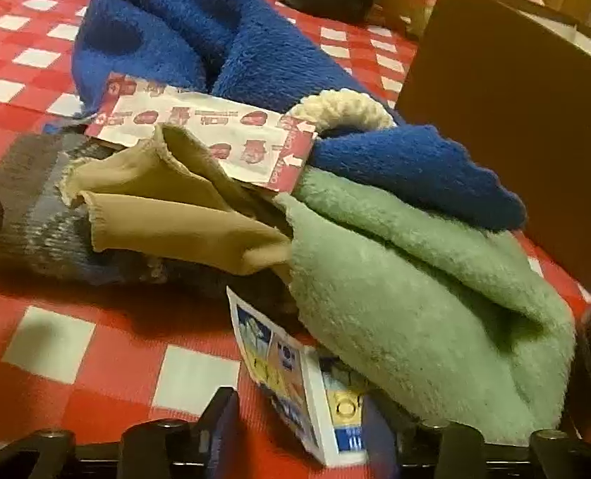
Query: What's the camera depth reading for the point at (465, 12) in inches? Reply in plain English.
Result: Depth: 12.0 inches.
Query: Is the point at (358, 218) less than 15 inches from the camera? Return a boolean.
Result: true
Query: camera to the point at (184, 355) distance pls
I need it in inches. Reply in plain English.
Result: It's roughly 7.1 inches from the lens.
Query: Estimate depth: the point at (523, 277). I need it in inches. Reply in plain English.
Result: I'd estimate 6.7 inches.
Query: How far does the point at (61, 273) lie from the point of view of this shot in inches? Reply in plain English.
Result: Approximately 6.9 inches.
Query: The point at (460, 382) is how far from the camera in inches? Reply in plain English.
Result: About 6.5 inches.
